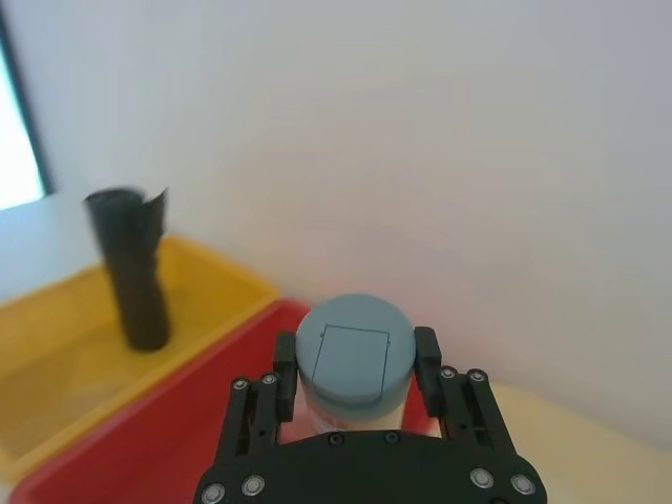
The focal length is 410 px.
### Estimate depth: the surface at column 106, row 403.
Roughly 10.1 inches.

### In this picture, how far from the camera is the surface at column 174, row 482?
Roughly 11.3 inches.

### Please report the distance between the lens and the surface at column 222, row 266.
Roughly 16.6 inches.

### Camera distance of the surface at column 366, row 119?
Roughly 14.2 inches.

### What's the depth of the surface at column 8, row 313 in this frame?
Roughly 13.7 inches.

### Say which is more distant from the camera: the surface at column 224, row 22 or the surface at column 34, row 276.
The surface at column 34, row 276.

